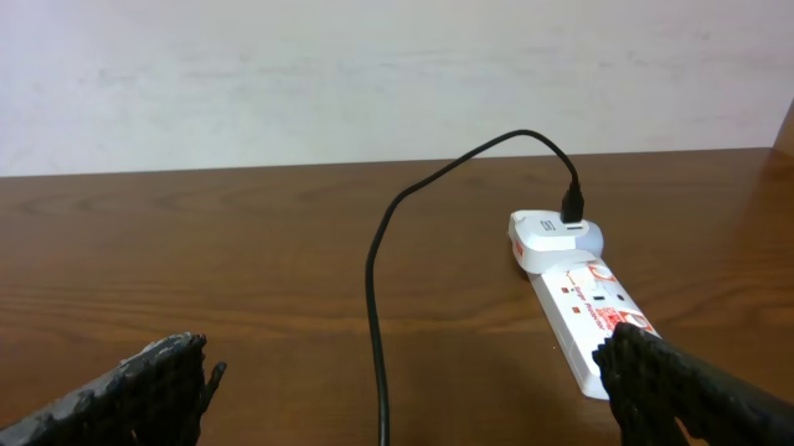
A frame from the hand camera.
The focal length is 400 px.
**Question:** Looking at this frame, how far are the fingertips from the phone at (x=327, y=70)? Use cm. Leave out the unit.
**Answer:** Not visible

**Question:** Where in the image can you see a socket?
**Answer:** (x=577, y=304)

